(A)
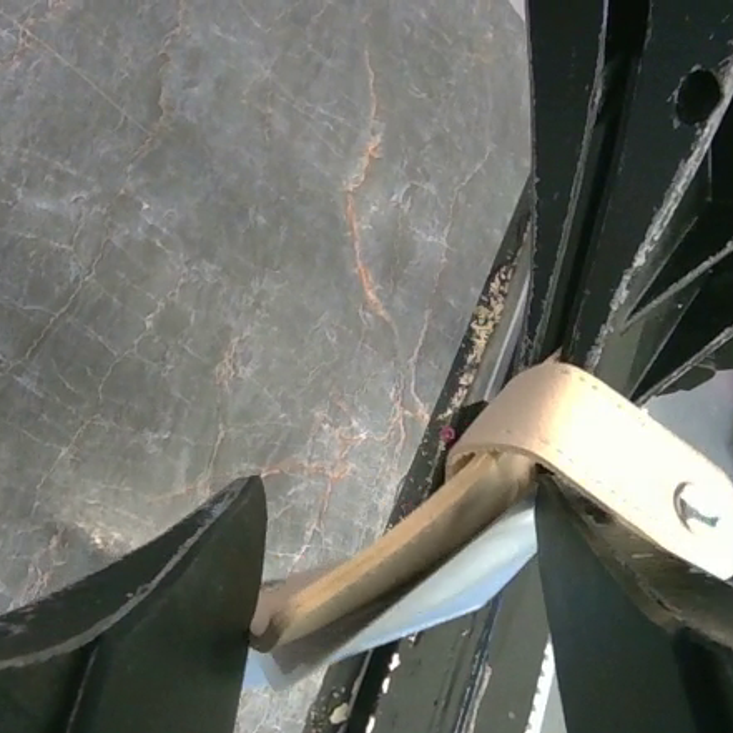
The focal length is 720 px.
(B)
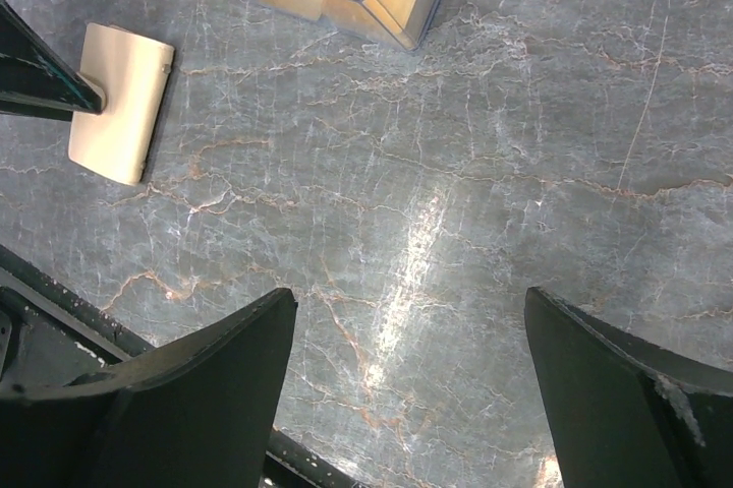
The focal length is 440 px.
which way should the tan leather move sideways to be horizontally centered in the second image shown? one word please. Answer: Right.
